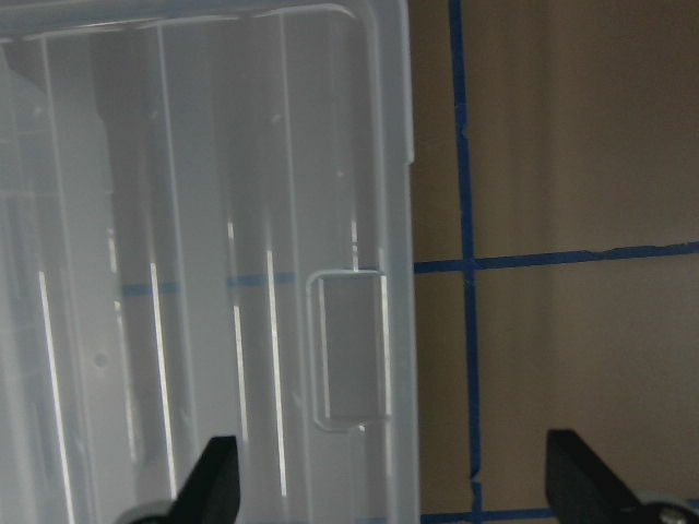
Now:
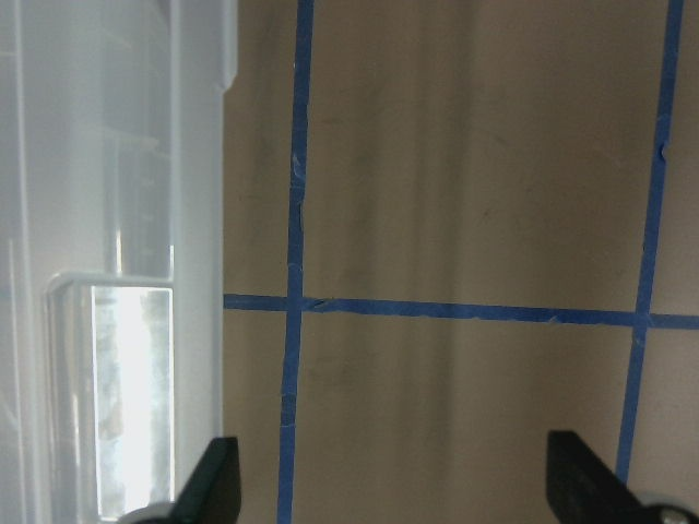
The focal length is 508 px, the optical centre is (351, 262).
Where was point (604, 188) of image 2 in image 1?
[421, 166]
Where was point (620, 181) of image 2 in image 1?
[433, 159]
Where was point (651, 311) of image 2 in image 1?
[475, 257]
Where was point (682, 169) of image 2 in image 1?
[481, 143]
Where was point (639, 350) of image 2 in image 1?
[471, 289]
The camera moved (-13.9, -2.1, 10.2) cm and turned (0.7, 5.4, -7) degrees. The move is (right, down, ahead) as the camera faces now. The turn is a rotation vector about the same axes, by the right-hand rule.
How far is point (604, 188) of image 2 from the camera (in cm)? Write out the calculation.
Same point in image 1: (421, 166)
Lens distortion: small
Without the rotation = (421, 166) rotated by (-0.7, -5.4, 7) degrees = (383, 180)
Shift in x = 383 - 604 = -221 px
Pixels from centre = 383 - 351 = 32 px
Depth = (focal length × move right - pixels from centre × move ahead) / shift = (508 × (-13.9) - 32 × 10.2) / (-221) = (-7061.2 - 326.4) / (-221) = -7387.6 / (-221) = 33.4 cm
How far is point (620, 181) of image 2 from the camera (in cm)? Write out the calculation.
Same point in image 1: (433, 159)
Lens distortion: small
Without the rotation = (433, 159) rotated by (-0.7, -5.4, 7) degrees = (396, 174)
Shift in x = 396 - 620 = -224 px
Pixels from centre = 396 - 351 = 45 px
Depth = (focal length × move right - pixels from centre × move ahead) / shift = (508 × (-13.9) - 45 × 10.2) / (-224) = (-7061.2 - 459) / (-224) = -7520.2 / (-224) = 33.6 cm
